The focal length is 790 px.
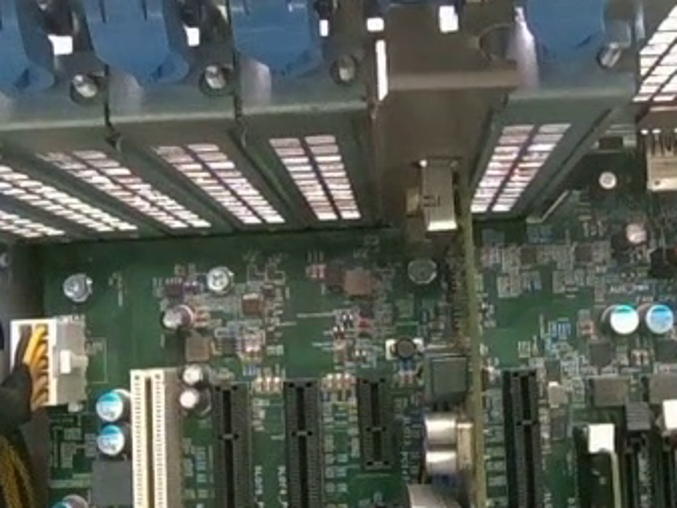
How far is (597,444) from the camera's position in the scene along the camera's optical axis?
198 mm

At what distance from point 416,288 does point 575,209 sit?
5.1cm

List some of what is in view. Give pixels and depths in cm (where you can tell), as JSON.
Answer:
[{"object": "gpu", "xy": [473, 400]}, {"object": "blue clips", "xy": [137, 7], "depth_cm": 11.2}]

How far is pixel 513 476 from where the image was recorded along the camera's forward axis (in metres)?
0.213

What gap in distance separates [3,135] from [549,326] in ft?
0.490

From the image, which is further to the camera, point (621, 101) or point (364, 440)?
point (364, 440)

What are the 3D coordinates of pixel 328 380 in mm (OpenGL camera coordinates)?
(-3, -36, -223)

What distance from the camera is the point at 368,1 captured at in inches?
4.74

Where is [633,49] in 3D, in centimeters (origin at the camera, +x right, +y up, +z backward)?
(4.6, 3.2, -12.2)

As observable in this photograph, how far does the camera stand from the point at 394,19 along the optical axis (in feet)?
0.396

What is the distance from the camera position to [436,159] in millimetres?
155

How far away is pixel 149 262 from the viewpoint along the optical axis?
233mm

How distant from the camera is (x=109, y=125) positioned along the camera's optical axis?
5.05 inches

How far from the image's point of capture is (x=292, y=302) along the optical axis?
0.747 ft

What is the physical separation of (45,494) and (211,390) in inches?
2.19

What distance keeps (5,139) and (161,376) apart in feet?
0.324

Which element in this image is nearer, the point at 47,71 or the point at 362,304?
the point at 47,71

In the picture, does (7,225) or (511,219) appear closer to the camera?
(7,225)
